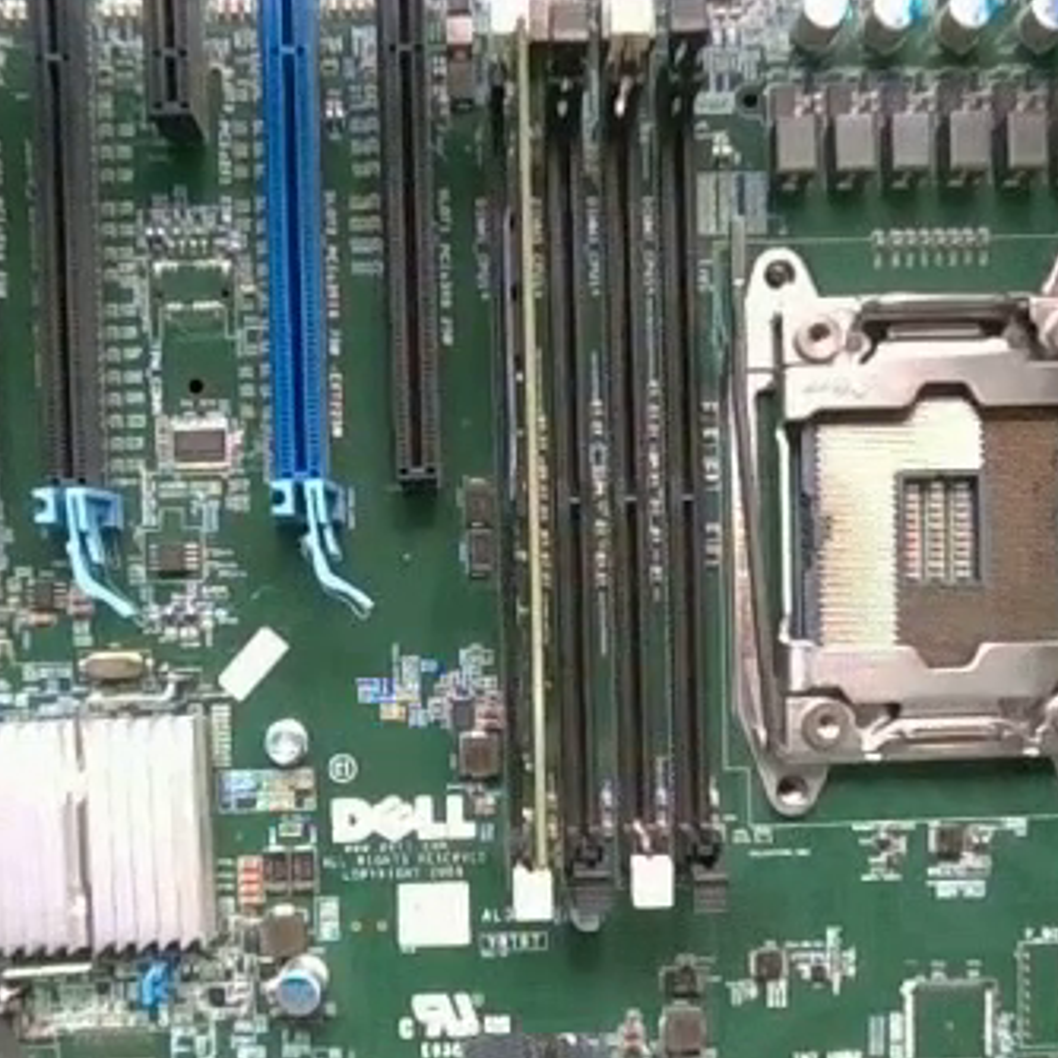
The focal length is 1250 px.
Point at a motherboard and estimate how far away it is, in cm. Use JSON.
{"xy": [574, 521], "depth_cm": 22.6}
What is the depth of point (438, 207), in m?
0.227
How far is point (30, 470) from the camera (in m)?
0.228
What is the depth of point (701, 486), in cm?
22.5
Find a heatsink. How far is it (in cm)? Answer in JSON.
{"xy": [80, 818], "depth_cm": 22.4}
